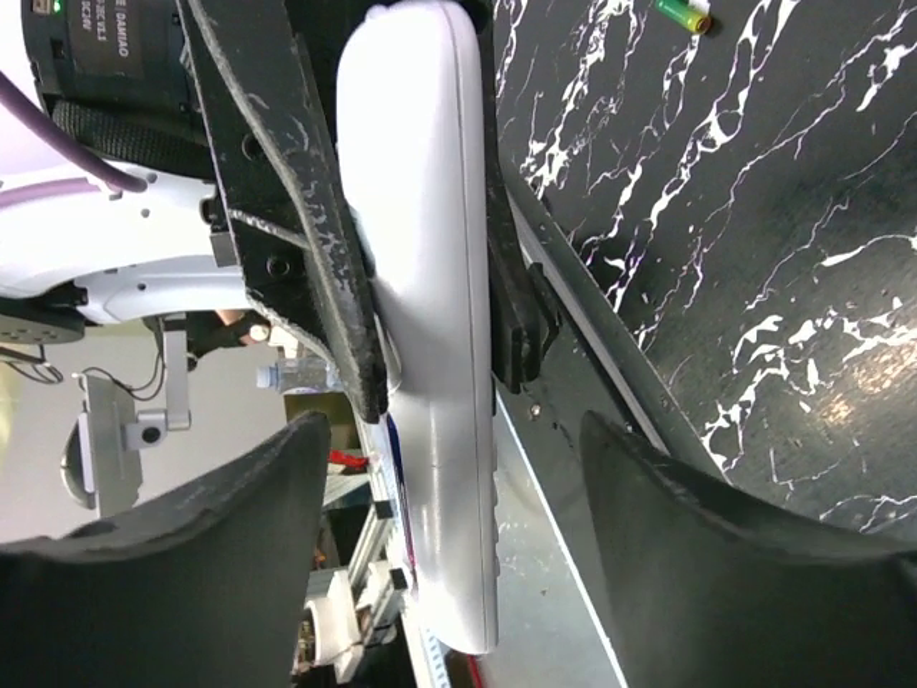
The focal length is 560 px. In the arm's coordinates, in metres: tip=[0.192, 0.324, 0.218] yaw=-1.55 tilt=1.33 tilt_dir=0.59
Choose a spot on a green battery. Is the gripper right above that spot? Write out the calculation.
Green battery: at (698, 22)
Going straight down, the gripper lands at: (898, 410)
Offset right in the picture: about -0.077 m
Offset up in the picture: about 0.218 m
Picture right, in the arm's axes = (cos(yaw), sin(yaw)) = (cos(-1.55), sin(-1.55)) = (0.021, -1.000)
Picture up, in the arm's axes = (-sin(yaw), cos(yaw)) = (1.000, 0.021)
Move = offset right * picture right + offset up * picture up = -0.077 * (0.021, -1.000) + 0.218 * (1.000, 0.021) = (0.216, 0.082) m
Goal = tip + move = (0.192, 0.324) + (0.216, 0.082) = (0.408, 0.406) m
Distance to move = sqrt(0.216^2 + 0.082^2) = 0.231 m
Lined up (within 0.02 m)? 0.231 >= 0.02, so no
